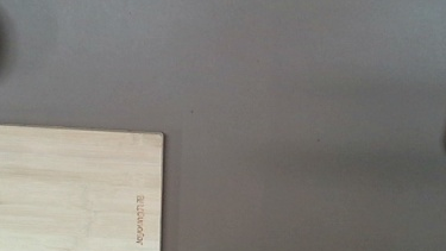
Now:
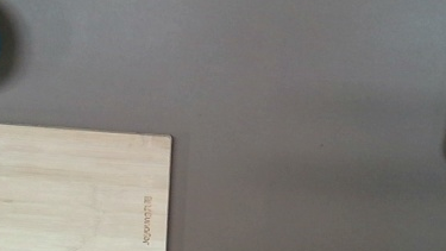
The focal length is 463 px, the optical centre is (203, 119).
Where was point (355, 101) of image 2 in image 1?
[351, 94]
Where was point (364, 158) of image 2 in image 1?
[362, 153]
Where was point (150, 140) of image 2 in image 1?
[141, 138]
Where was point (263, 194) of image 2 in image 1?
[258, 191]
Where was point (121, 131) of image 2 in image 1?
[112, 129]
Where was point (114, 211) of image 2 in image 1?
[106, 211]
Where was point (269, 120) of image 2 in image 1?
[263, 115]
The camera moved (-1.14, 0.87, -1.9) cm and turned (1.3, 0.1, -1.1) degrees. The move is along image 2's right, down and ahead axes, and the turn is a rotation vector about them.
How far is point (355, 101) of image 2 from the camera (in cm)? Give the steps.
In image 1: (351, 94)
Lens distortion: small
With the camera's turn undone = (351, 94) rotated by (-1.3, -0.1, 1.1) degrees = (350, 107)
Disparity in y = 107 - 101 = 6 px, too small to triangulate
Depth ≈ 60.8 cm
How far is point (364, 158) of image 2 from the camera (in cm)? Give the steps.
In image 1: (362, 153)
Lens distortion: small
With the camera's turn undone = (362, 153) rotated by (-1.3, -0.1, 1.1) degrees = (361, 167)
Disparity in y = 167 - 158 = 9 px, too small to triangulate
Depth ≈ 61.8 cm
